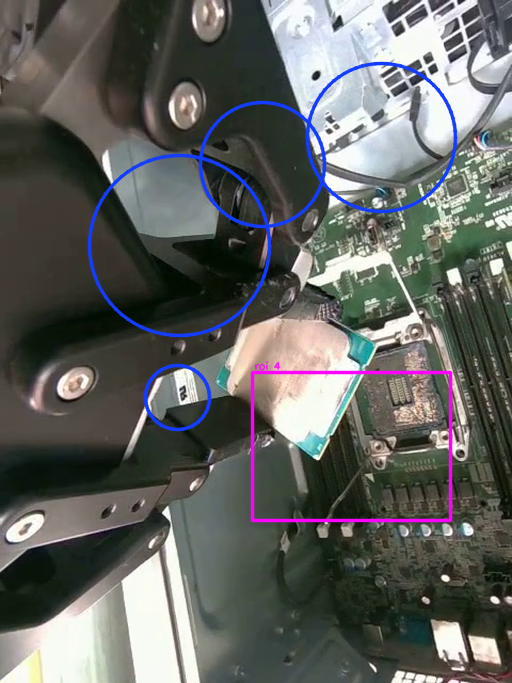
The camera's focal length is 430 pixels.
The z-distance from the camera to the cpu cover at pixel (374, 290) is 12.1 inches.
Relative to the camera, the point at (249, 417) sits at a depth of 5.8 inches.
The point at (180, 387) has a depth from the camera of 10.2 inches.
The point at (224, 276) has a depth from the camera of 3.9 inches.
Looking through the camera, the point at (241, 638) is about 9.5 inches away.
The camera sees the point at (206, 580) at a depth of 9.3 inches.
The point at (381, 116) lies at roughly 12.5 inches from the camera.
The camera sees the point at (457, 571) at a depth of 10.6 inches.
